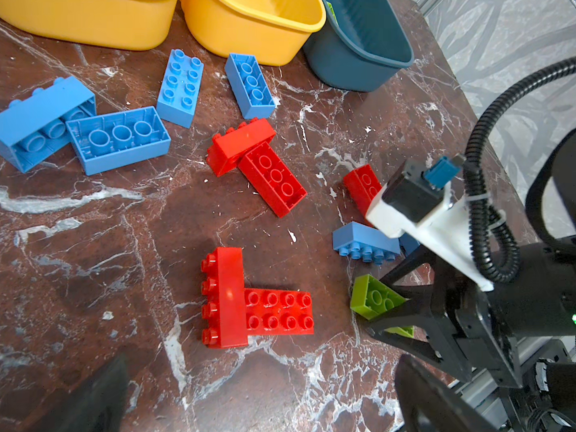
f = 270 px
Compared with the red lego near <260, 165>, is the blue brick near <26, 131> closer to the camera or farther from it? Closer
Relative to the red lego near <260, 165>, is the blue brick near <26, 131> on the left or the right in the image? Left
in this photo, which way does the blue lego near <177, 101> have to slide to end up at the blue brick near <26, 131>: right or left? Left
